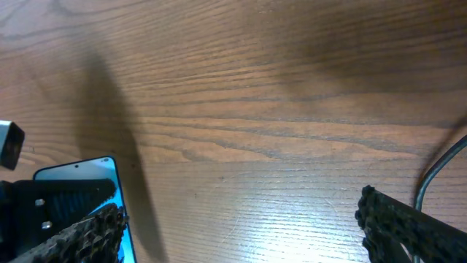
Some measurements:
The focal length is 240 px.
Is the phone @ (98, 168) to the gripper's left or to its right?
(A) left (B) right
A
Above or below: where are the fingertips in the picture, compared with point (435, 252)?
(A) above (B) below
A
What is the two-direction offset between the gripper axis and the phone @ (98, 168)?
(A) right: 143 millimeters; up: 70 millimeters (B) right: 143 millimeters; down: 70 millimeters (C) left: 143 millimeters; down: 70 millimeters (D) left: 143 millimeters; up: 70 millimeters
C
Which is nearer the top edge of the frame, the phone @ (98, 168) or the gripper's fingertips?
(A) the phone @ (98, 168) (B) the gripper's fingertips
A
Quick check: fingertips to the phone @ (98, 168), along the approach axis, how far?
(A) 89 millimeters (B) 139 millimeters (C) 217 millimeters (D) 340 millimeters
B
